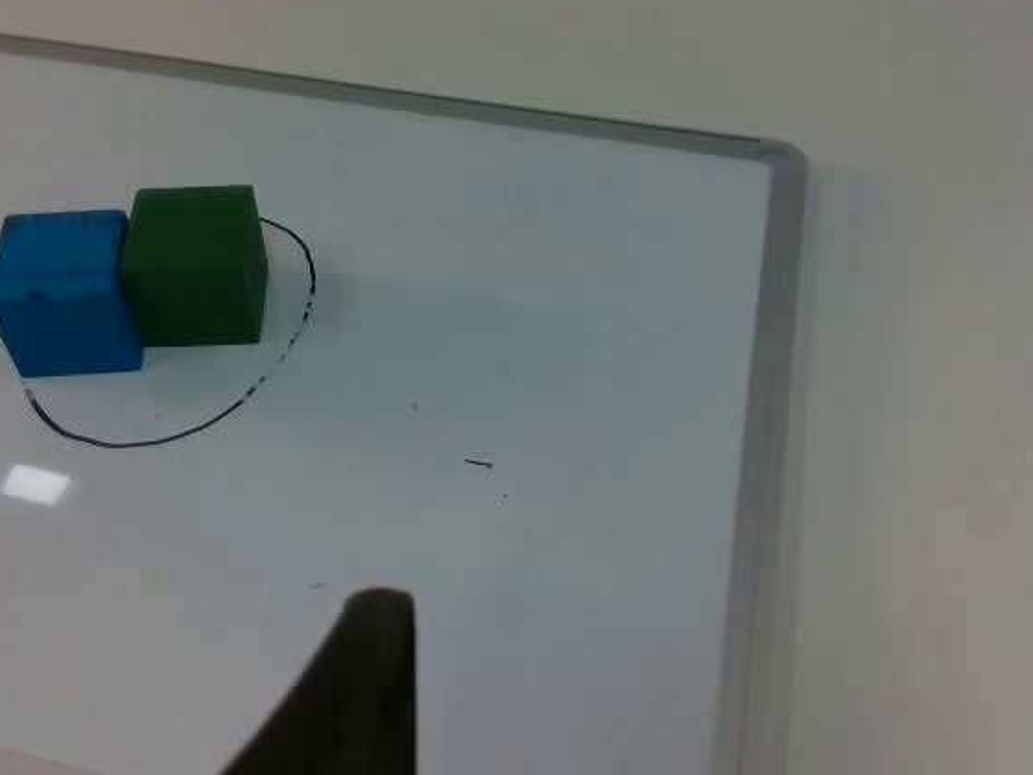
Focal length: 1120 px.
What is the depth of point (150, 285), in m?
0.453
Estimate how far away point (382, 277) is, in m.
0.513
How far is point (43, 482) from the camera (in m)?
0.441
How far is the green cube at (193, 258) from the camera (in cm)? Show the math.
Real span ~ 6.5 cm
Edges: (193, 189), (193, 344)
Span in the image = 344 - 189 = 155 px
Distance from the camera = focal length * real span / span in the image = 1120 * 6.5 / 155 = 47.0 cm
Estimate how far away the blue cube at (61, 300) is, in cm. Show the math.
Real span ~ 6.6 cm
Edges: (55, 212), (66, 372)
Span in the image = sqrt((66 - 55)**2 + (372 - 212)**2) = 160 px
Distance from the camera = focal length * real span / span in the image = 1120 * 6.6 / 160 = 46.2 cm
